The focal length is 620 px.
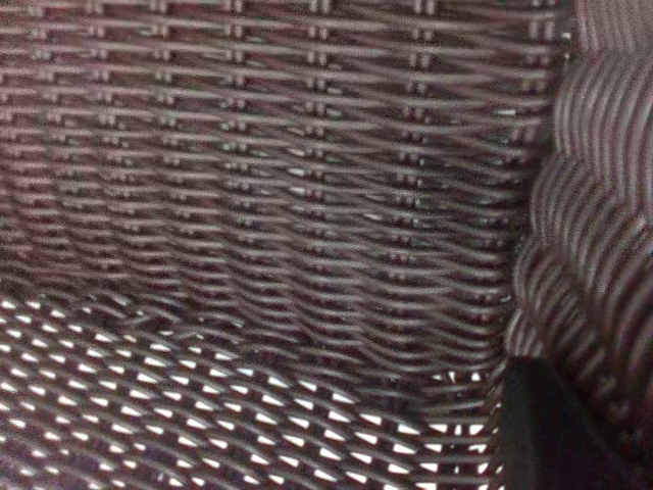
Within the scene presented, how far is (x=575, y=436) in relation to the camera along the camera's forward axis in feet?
0.312

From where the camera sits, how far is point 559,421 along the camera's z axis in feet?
0.326

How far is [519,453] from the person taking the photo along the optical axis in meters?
0.102

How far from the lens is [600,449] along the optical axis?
0.092 metres

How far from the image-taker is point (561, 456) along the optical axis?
90 mm

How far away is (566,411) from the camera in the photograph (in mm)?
102
